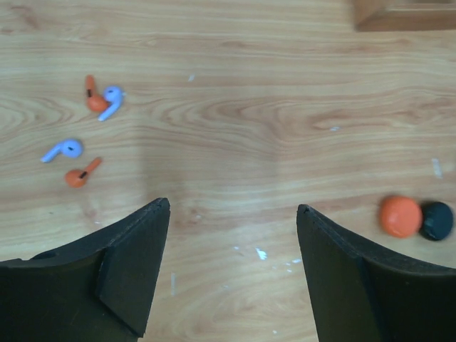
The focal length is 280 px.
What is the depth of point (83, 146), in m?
0.246
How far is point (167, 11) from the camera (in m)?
0.263
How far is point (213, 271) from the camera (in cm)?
27.8
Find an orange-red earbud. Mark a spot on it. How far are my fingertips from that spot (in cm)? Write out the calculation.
Where the fingertips would meet: pixel (231, 208), depth: about 14.9 cm
Orange-red earbud: pixel (97, 103), depth: about 23.8 cm
Forward = object depth - fingertip depth = 23.8 - 14.9 = 8.9 cm
Right of the fingertips: about -11.6 cm
Down from the fingertips: about -7.9 cm
Distance = sqrt(forward^2 + right^2 + down^2) = sqrt(8.9^2 + (-11.6)^2 + (-7.9)^2) = 16.6 cm
